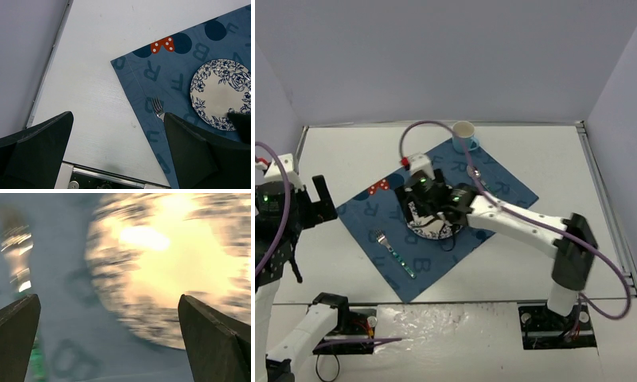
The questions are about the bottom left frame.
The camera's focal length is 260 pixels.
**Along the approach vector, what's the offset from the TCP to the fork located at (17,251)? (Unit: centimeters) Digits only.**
13.1

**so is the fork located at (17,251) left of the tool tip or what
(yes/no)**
Yes.

